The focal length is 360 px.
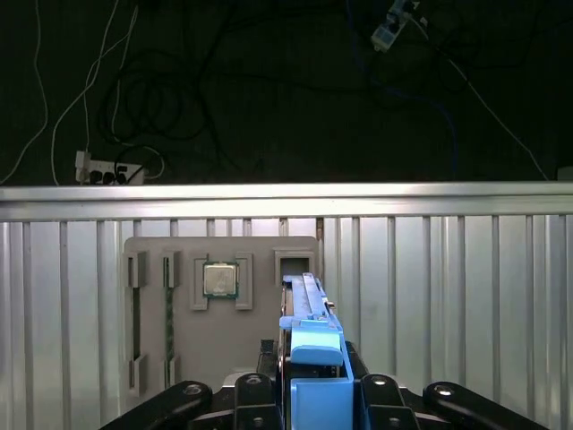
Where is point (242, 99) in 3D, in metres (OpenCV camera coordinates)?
(-0.153, -0.413, 1.219)

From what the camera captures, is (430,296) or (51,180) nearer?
(430,296)

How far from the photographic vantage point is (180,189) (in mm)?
383

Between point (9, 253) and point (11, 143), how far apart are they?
109.4cm

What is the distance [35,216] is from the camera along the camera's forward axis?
38.0 cm

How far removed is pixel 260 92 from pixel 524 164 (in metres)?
0.97

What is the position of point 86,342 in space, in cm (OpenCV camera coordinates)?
(-21.9, 13.4, 38.3)

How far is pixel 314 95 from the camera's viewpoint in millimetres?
1225

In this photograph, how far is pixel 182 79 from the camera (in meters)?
1.21

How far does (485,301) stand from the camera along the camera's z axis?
39.8 cm

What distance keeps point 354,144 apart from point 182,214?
3.127 ft

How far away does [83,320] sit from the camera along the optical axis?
38.2 centimetres

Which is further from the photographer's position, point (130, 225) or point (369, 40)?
point (369, 40)

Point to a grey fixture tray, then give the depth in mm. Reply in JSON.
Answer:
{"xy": [224, 358], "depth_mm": 379}

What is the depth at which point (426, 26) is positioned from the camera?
122.4 cm

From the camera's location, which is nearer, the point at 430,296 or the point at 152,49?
the point at 430,296

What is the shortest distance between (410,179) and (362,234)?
0.94 metres

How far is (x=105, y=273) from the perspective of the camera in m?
0.38
